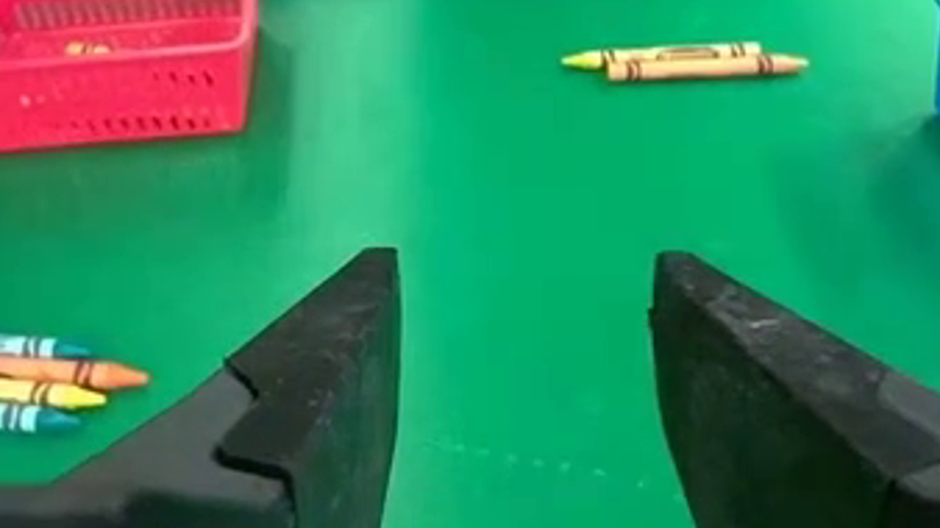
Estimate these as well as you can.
gripper lateral delta to the blue crayon at column 23, row 418 ... left: 15.3 centimetres
fingertips → the orange crayon at column 109, row 376 ... 24.4 centimetres
gripper-frame up/down to the blue crayon at column 23, row 418 ... down: 13.3 centimetres
the blue crayon at column 23, row 418 along-axis offset from fingertips ... 15.0 centimetres
